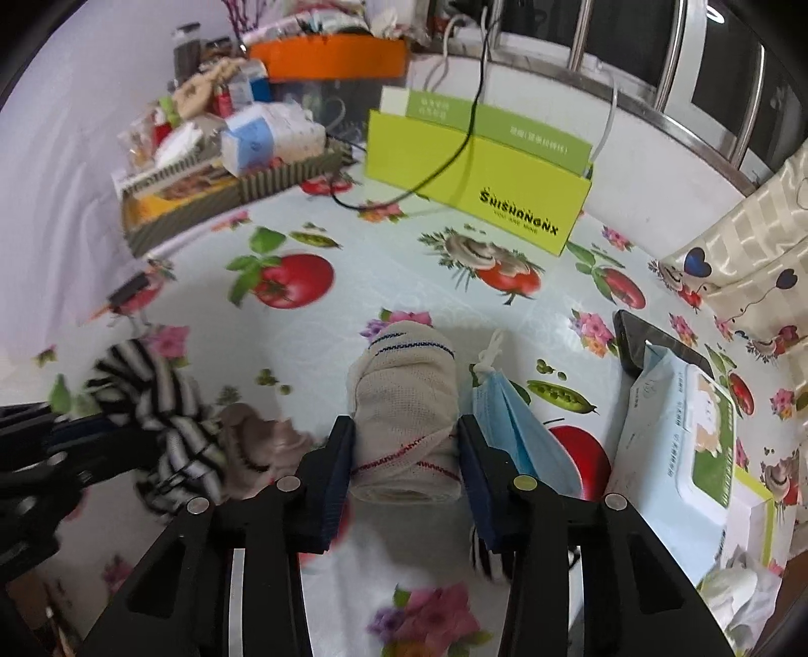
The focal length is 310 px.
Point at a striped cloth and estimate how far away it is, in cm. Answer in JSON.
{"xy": [152, 382], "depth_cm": 8.8}
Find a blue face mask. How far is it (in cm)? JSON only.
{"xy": [509, 427], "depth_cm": 14.4}
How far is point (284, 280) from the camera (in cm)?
23.4
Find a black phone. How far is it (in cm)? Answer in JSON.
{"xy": [635, 331], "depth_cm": 22.9}
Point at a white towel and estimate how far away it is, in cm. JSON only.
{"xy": [402, 384], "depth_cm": 11.3}
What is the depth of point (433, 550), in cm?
12.9
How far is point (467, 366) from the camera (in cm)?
20.0
